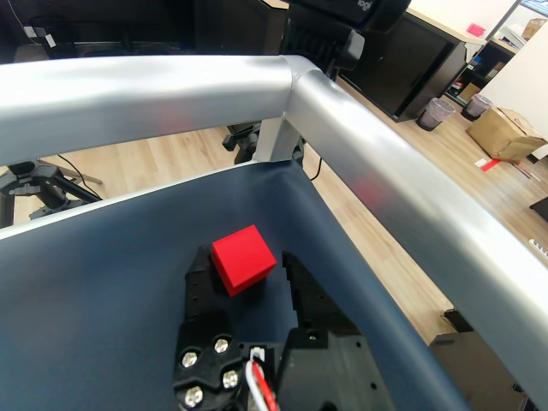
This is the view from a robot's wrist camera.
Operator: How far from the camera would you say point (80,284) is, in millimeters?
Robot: 121 millimeters
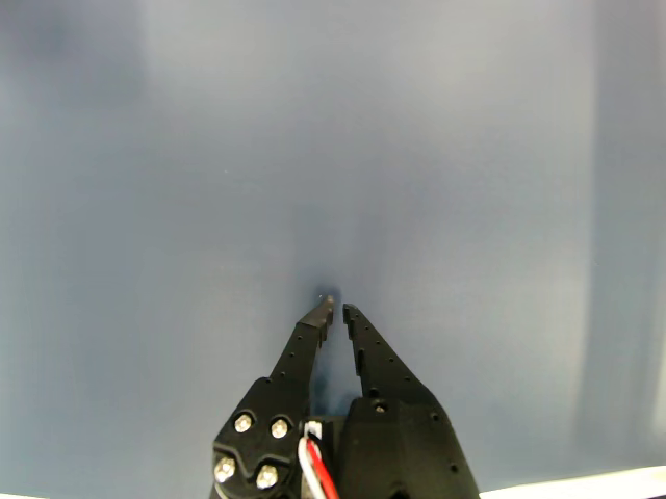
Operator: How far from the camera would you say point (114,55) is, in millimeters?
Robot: 147 millimeters
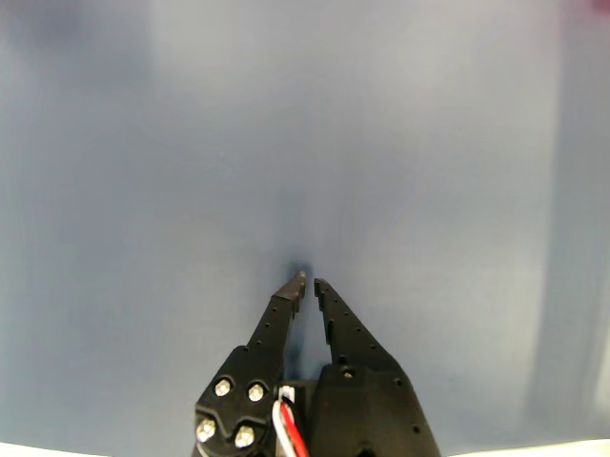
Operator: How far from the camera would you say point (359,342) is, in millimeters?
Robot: 95 millimeters
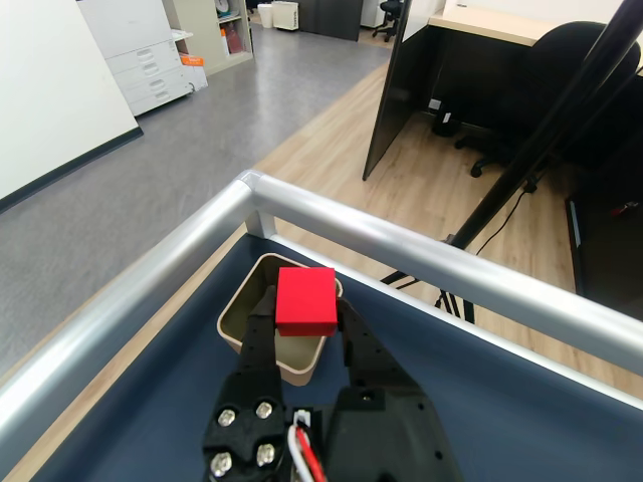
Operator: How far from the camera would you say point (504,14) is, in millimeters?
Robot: 1494 millimeters
